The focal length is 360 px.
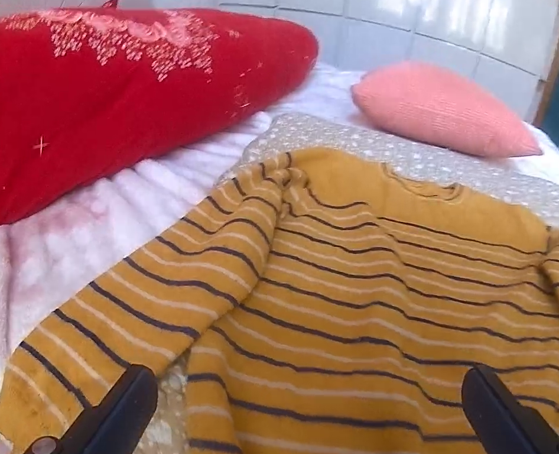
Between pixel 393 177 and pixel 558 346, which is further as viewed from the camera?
pixel 393 177

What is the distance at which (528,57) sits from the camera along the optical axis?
66.26 inches

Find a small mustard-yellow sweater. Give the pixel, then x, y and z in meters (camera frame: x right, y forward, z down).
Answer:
(362,327), at (0.066, 0.276, 0.079)

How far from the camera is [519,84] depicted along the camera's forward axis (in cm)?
178.5

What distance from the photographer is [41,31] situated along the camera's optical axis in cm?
29.3

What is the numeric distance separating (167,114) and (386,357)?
40.2cm

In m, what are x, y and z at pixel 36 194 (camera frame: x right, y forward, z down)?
(-0.294, 0.366, -0.046)

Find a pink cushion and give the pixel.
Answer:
[439, 108]

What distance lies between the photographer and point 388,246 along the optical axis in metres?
0.364

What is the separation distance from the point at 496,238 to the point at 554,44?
7.721 ft

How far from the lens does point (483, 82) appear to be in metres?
1.855

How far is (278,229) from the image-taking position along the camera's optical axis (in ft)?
1.251

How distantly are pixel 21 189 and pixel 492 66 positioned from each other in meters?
2.346

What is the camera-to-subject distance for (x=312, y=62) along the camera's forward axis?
3.447 ft

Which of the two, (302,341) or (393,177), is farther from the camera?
(393,177)

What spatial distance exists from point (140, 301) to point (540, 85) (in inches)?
119.66

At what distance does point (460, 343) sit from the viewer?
0.883ft

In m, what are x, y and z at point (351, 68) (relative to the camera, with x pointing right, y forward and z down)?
(0.432, 2.091, -0.997)

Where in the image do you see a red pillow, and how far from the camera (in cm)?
[49,114], 32.7 cm
